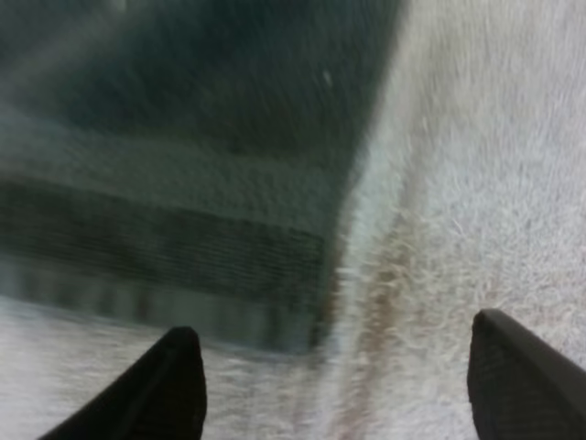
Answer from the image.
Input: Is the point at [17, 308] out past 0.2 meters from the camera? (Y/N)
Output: N
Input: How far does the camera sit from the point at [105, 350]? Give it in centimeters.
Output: 16.5 centimeters from the camera.
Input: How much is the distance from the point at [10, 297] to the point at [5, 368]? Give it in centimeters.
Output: They're about 2.1 centimeters apart.
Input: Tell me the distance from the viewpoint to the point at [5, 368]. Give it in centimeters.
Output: Roughly 16.6 centimeters from the viewpoint.
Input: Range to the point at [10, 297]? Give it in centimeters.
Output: The depth is 16.6 centimeters.
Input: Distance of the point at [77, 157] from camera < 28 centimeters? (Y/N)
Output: Y
